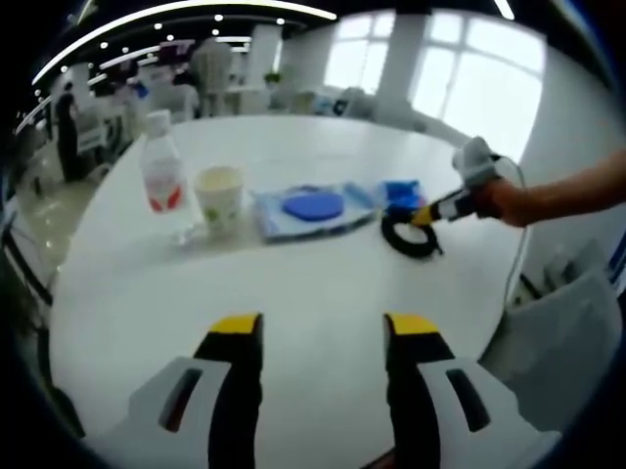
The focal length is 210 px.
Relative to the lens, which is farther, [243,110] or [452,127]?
[243,110]

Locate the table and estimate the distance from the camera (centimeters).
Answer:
(293, 284), 22.7 centimeters

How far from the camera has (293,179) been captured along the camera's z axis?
0.42 m

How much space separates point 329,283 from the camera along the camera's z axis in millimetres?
237

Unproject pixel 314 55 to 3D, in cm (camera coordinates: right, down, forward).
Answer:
(-15.6, -415.1, 364.4)

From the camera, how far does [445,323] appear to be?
0.692 feet

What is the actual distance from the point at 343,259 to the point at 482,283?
0.26 meters

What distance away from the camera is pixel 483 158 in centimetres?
22.9

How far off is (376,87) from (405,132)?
2112mm

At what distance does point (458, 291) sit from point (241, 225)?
13.35 inches

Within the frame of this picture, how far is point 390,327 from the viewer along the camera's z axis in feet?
0.29

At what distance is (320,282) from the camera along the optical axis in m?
0.24

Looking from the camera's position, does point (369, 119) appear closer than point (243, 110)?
Yes

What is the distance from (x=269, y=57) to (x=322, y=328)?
18.559 ft

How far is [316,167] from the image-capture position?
0.48 meters

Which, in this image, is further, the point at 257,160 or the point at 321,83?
the point at 321,83

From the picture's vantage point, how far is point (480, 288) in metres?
0.27

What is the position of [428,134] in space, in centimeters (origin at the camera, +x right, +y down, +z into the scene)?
(137.1, -121.7, 218.9)
